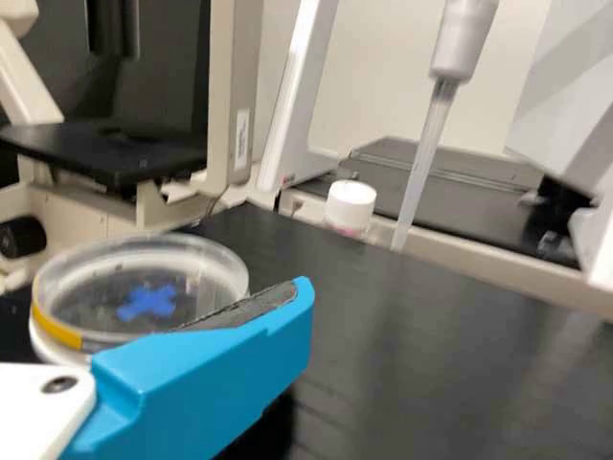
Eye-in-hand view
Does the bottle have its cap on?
Yes, a white cap is on the bottle.

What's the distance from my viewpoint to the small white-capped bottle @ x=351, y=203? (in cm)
Approx. 34.4 cm

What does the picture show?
A blue gripper finger is beside a clear round dish on a black surface, with a pipette tip, a white-capped bottle and lab equipment behind.

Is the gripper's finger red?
No, it's blue.

